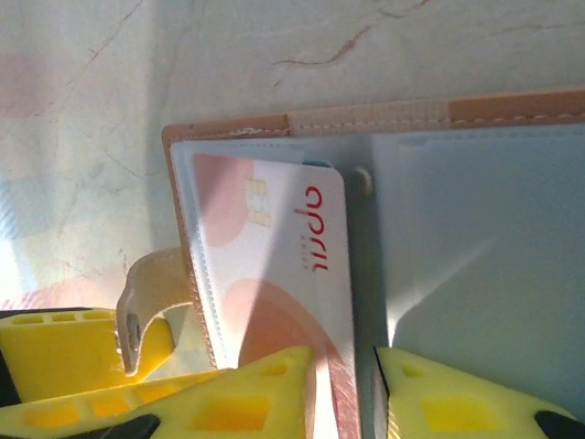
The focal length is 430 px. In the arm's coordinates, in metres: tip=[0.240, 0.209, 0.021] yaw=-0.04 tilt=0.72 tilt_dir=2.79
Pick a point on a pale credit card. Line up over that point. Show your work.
Pale credit card: pixel (278, 248)
Spot straight below the gripper: (348, 366)
Gap right in the picture: about -0.020 m
Gap up in the picture: about 0.023 m
Picture right, in the arm's axes = (cos(yaw), sin(yaw)) = (cos(-0.04), sin(-0.04)) = (0.999, -0.040)
Picture up, in the arm's axes = (-sin(yaw), cos(yaw)) = (0.040, 0.999)
Move = gap right * picture right + gap up * picture up = -0.020 * (0.999, -0.040) + 0.023 * (0.040, 0.999) = (-0.019, 0.024) m
New position = tip + move = (0.240, 0.209) + (-0.019, 0.024) = (0.221, 0.233) m
Distance to move = sqrt((-0.019)^2 + 0.024^2) = 0.031 m
Lined up before the move (within 0.02 m)? 0.031 >= 0.02, so no
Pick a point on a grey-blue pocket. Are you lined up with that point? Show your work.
Grey-blue pocket: pixel (542, 270)
Spot straight below the gripper: (348, 366)
Gap right in the picture: about 0.036 m
Gap up in the picture: about 0.031 m
Picture right, in the arm's axes = (cos(yaw), sin(yaw)) = (cos(-0.04), sin(-0.04)) = (0.999, -0.040)
Picture up, in the arm's axes = (-sin(yaw), cos(yaw)) = (0.040, 0.999)
Move = gap right * picture right + gap up * picture up = 0.036 * (0.999, -0.040) + 0.031 * (0.040, 0.999) = (0.037, 0.030) m
New position = tip + move = (0.240, 0.209) + (0.037, 0.030) = (0.277, 0.239) m
Distance to move = sqrt(0.037^2 + 0.030^2) = 0.048 m
Lined up (within 0.02 m)? 0.048 >= 0.02, so no
